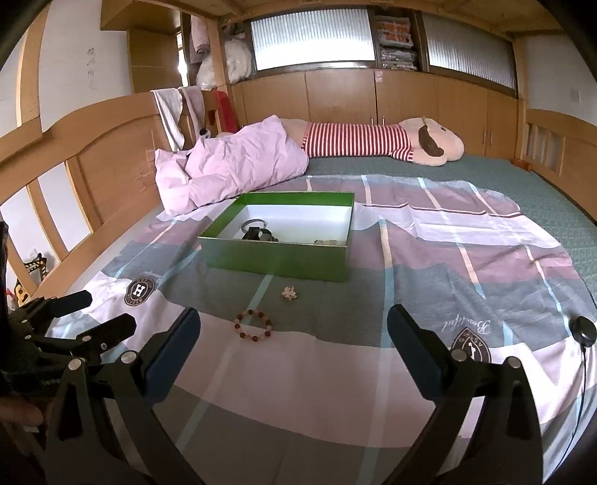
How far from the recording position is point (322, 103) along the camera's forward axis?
1.106 meters

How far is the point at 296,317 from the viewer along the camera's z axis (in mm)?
321

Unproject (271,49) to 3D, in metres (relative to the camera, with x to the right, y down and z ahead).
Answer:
(-0.142, -1.159, 1.004)

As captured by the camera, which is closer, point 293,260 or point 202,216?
point 293,260

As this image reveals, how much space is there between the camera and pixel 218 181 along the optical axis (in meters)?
0.683

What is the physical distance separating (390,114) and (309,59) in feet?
1.879

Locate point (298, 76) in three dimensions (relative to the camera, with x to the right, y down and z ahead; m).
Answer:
(0.019, -0.923, 1.033)

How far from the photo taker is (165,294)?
0.373 m

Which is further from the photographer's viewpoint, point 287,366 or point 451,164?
point 451,164

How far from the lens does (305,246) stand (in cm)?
34.5

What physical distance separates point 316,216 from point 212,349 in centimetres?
36.7

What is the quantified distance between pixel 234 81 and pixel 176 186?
0.889 metres

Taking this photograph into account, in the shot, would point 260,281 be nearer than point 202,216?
Yes

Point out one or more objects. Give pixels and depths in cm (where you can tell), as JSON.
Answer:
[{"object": "silver bangle", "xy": [254, 224]}, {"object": "cable", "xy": [582, 330]}, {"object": "green box", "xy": [276, 257], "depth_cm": 37.5}, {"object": "beaded bracelet", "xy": [253, 325]}]

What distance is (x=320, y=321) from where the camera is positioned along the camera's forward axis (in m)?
0.309

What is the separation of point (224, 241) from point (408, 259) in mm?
325

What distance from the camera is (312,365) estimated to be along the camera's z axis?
0.254 metres

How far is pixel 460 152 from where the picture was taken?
849 millimetres
